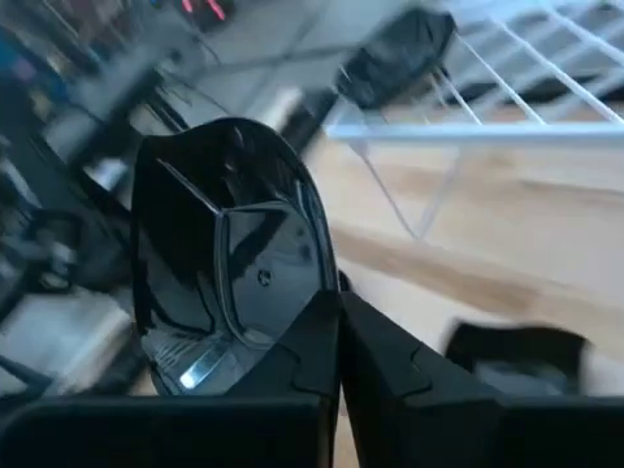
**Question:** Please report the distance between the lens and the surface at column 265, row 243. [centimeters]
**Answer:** 13.0 cm

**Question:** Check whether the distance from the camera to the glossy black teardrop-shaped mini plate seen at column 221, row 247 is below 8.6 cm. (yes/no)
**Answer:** no

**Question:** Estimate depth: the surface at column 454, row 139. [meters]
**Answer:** 0.258 m

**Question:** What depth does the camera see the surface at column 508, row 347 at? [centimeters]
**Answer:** 28.8 cm

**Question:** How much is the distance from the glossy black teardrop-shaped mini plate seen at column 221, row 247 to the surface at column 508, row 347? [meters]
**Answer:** 0.233 m

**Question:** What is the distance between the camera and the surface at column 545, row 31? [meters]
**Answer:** 0.272 m

